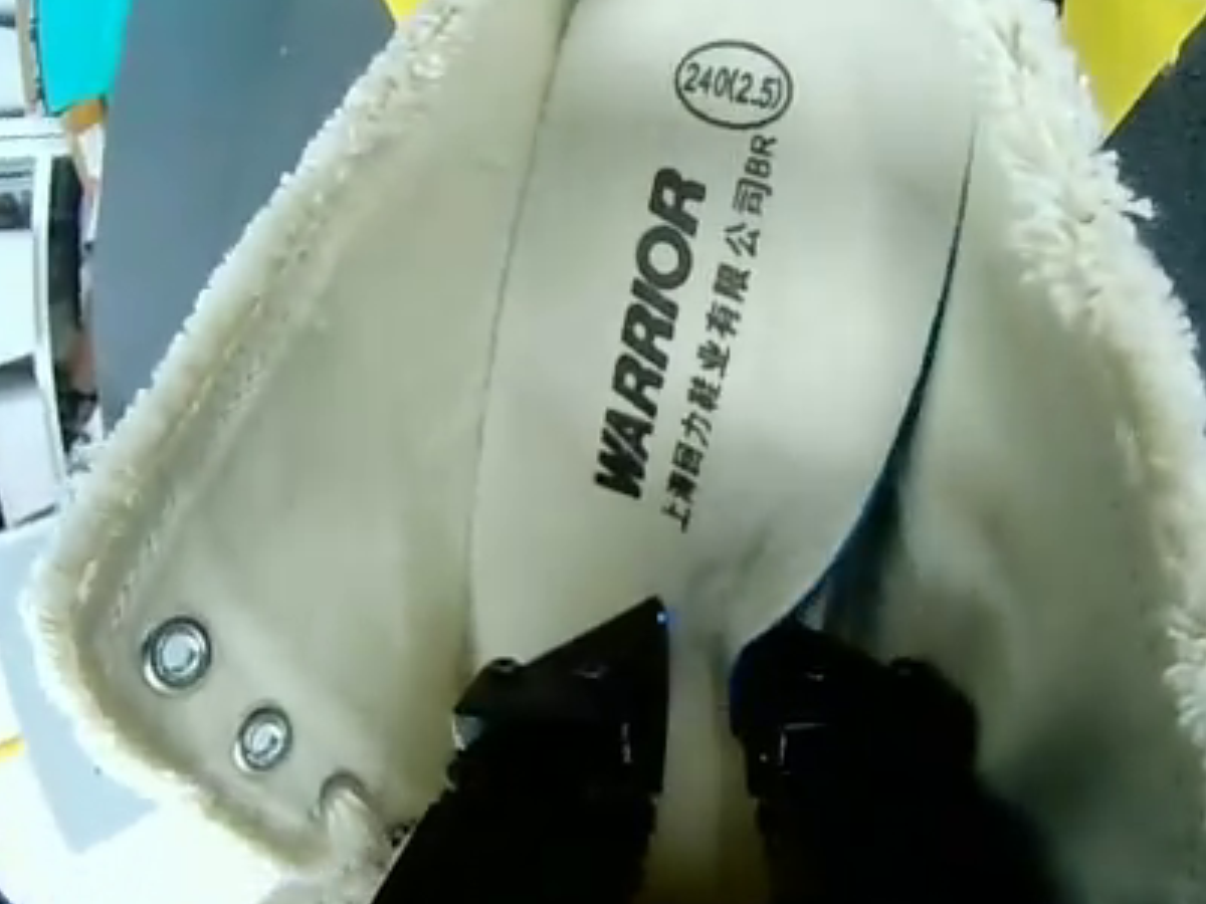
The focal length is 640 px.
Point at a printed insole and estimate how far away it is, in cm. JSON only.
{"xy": [752, 146], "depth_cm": 8.2}
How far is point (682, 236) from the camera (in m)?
0.09
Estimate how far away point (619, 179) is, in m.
0.09
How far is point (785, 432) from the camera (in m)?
0.09
